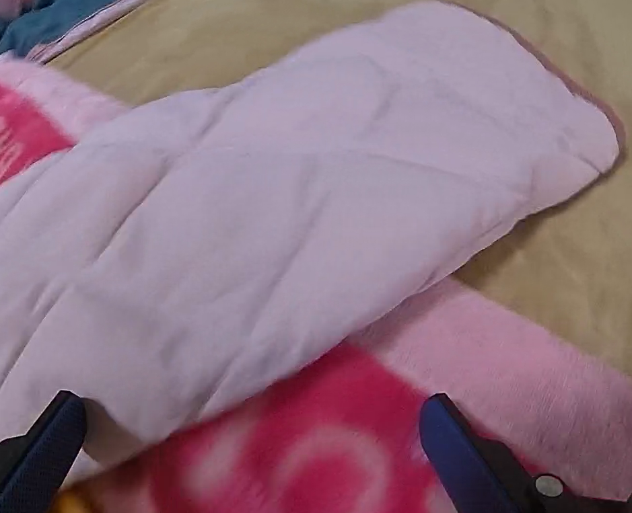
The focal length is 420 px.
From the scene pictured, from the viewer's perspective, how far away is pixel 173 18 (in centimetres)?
33.3

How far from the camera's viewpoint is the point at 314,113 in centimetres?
15.6

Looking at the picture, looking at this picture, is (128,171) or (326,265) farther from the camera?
(128,171)

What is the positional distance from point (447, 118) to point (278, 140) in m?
0.066

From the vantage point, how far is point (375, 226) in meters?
0.123

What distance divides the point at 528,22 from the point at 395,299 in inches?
9.08

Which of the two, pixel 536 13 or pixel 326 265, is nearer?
pixel 326 265

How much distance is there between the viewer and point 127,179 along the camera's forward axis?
149 millimetres

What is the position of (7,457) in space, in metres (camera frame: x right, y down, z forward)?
(-0.065, 0.044, 0.063)

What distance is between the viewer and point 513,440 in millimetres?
99

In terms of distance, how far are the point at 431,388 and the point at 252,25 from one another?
0.285 metres

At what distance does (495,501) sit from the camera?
6.8 centimetres

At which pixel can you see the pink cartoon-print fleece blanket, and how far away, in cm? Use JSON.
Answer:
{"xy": [324, 501], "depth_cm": 10.0}

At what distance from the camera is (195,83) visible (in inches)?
9.67

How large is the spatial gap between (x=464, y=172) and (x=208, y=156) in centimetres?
9.3

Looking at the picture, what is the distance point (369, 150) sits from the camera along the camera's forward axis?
141mm

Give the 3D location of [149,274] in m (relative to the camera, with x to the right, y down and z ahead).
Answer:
(-0.053, 0.006, 0.125)

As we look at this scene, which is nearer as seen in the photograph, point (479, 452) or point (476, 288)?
point (479, 452)
